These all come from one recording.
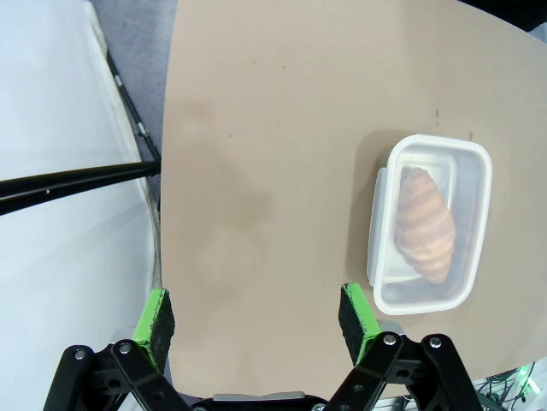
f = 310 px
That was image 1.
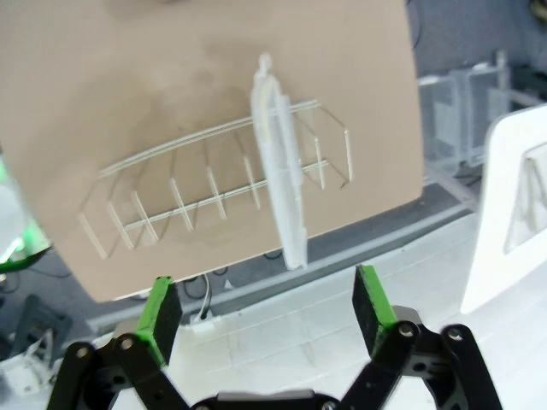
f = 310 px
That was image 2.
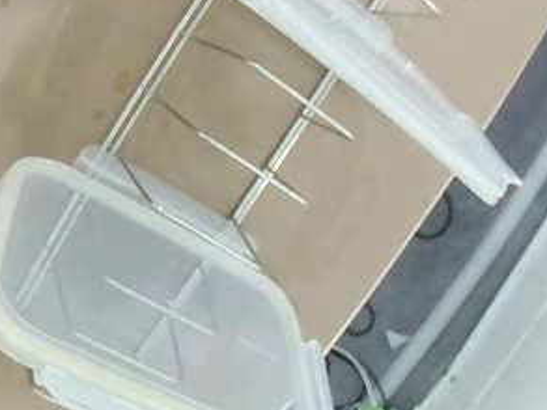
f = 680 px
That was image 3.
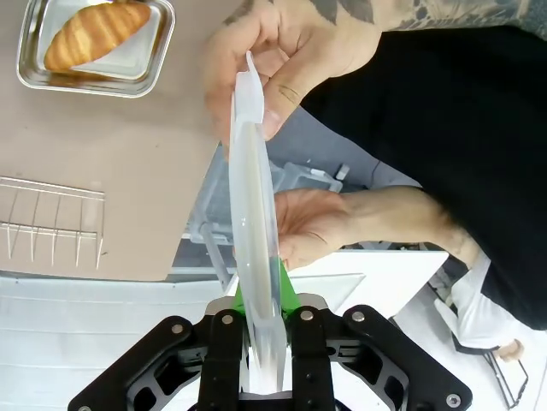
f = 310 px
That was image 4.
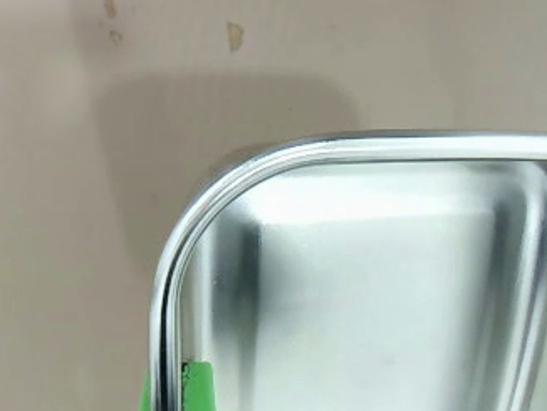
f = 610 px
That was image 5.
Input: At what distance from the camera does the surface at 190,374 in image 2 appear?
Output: Somewhere near 1.467 m.
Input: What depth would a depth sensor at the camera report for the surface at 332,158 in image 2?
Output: 0.416 m or so.
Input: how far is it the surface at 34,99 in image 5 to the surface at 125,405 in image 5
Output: I get 0.162 m.
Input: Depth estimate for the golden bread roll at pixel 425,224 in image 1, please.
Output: Estimated at 0.326 m.
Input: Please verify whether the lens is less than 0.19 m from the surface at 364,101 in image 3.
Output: no
